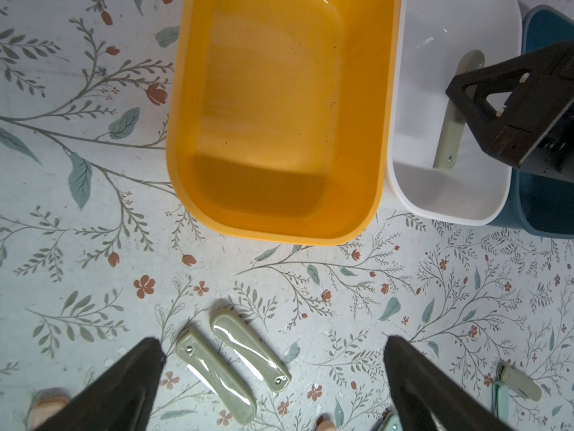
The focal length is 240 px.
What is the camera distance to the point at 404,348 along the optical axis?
85 millimetres

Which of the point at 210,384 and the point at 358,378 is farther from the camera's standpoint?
the point at 358,378

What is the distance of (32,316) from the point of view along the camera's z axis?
0.561 feet

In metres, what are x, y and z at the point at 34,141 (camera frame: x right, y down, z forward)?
(-0.185, -0.051, 0.170)

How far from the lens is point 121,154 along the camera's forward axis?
189 millimetres

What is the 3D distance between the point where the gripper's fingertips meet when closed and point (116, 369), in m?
0.055

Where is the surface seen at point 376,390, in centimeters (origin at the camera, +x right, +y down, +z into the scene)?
(10.3, 18.9, 28.3)

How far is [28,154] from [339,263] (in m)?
0.275

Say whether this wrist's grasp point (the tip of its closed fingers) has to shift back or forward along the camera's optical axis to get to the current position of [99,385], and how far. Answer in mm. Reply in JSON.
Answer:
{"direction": "back", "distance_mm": 28}

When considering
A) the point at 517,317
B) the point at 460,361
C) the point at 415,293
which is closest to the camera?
the point at 415,293

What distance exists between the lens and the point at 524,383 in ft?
1.220

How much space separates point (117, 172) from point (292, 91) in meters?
0.166

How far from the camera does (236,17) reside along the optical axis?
212 millimetres

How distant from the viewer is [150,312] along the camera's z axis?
19.8 centimetres

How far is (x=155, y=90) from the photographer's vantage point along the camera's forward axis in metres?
0.196

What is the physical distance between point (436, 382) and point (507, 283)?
414mm

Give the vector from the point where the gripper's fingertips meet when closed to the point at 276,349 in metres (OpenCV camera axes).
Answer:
(-0.008, 0.072, 0.139)

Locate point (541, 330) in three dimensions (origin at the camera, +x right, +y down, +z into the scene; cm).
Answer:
(40.5, 17.1, 40.0)

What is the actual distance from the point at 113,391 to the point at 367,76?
10.20 inches

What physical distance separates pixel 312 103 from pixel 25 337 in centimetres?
29.4

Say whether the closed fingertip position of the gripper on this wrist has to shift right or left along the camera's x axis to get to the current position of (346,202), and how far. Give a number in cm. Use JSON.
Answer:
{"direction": "right", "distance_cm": 5.6}

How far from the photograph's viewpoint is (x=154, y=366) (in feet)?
0.287

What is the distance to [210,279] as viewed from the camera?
0.700ft

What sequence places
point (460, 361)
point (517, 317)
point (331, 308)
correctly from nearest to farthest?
point (331, 308) < point (460, 361) < point (517, 317)

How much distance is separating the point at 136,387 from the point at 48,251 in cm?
16.4

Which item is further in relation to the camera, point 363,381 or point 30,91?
point 363,381
